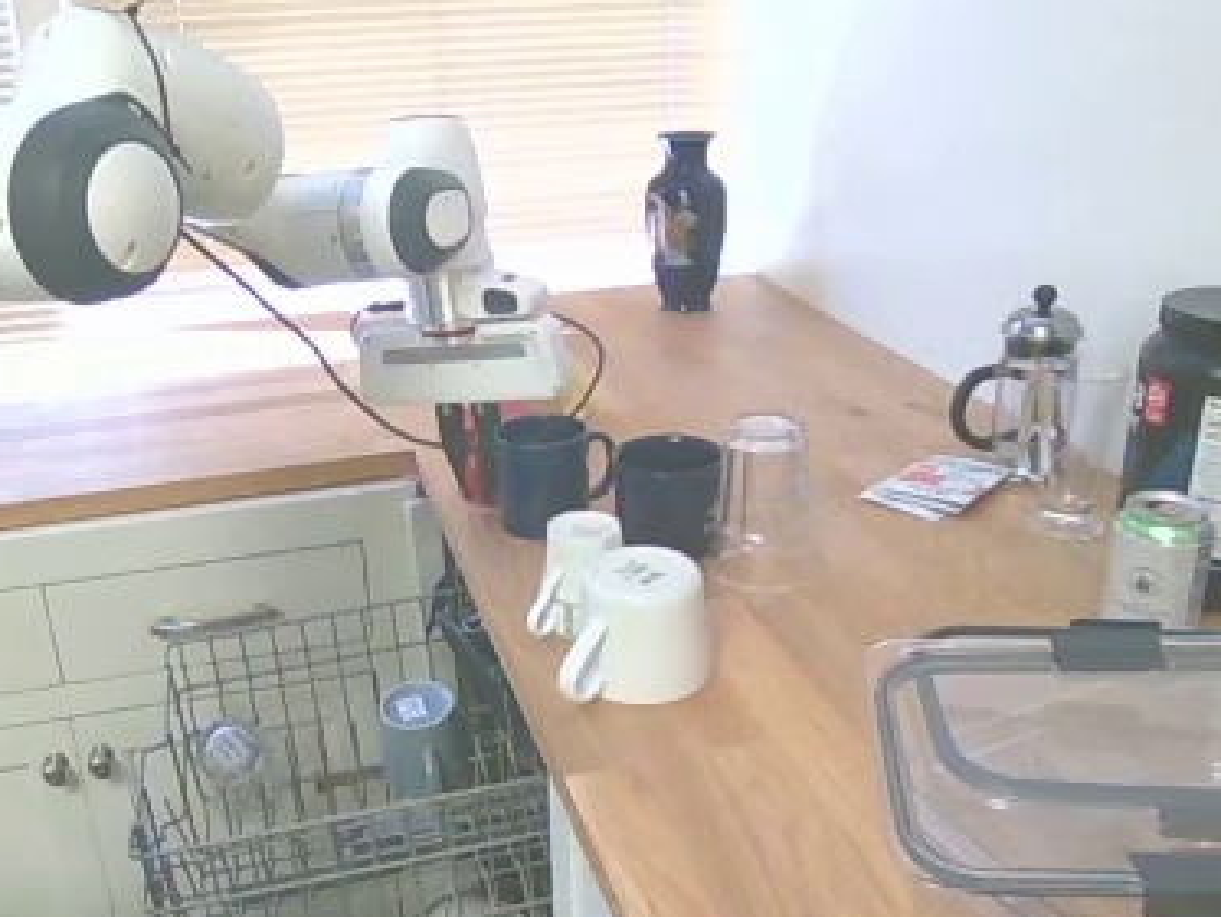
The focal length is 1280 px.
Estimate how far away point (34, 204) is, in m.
0.649
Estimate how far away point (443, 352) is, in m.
1.172
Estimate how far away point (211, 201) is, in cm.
83.1
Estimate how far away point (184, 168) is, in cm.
79.3
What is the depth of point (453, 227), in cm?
105.8
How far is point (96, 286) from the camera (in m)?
0.674
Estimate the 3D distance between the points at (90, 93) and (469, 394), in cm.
51.1
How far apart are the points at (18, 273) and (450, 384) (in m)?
0.542
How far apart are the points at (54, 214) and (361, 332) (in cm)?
55.7
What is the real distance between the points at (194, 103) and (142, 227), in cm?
14.0
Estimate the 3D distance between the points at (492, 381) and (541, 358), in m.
0.054
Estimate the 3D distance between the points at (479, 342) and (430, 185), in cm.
17.2
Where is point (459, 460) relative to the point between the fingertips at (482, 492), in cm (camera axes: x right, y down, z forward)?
-2.1, -3.1, -1.7
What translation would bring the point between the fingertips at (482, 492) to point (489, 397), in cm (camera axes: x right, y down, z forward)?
0.6, -8.7, -5.0
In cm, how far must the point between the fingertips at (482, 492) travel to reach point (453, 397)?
10.1
